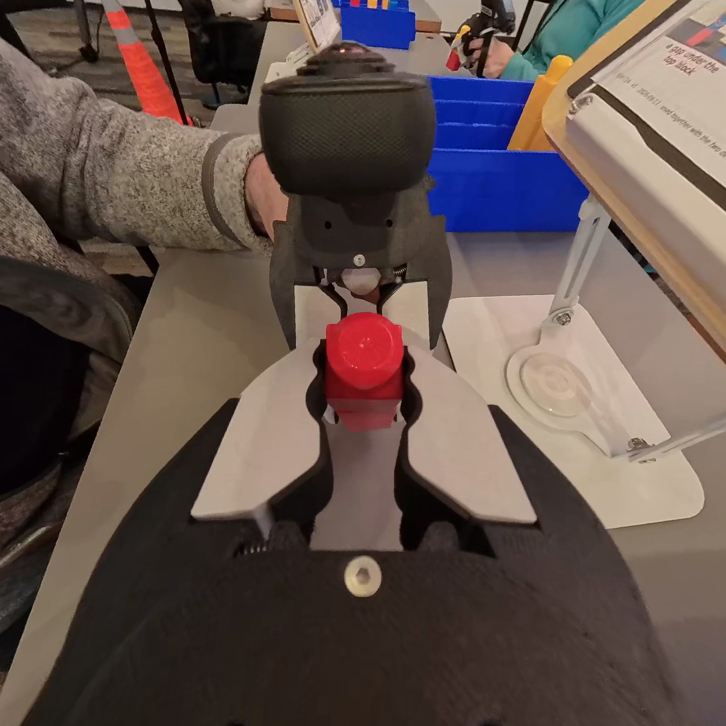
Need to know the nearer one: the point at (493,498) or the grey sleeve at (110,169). the point at (493,498)
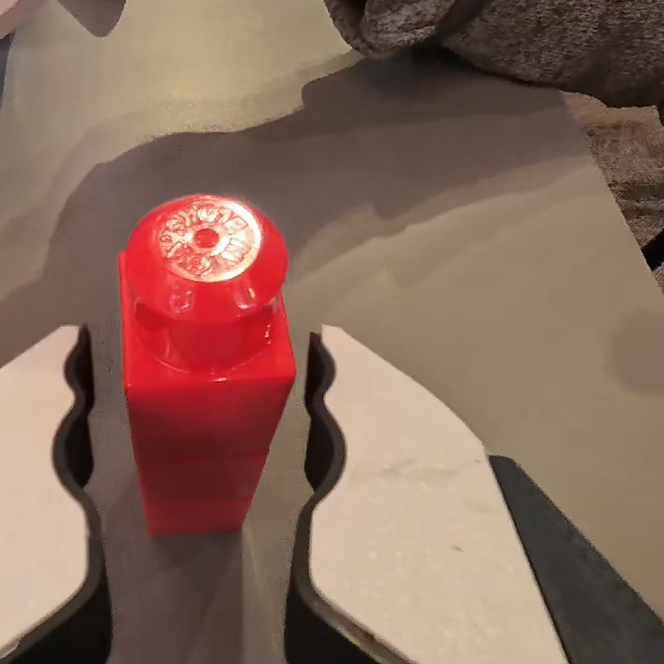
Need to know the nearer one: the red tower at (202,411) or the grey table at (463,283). the red tower
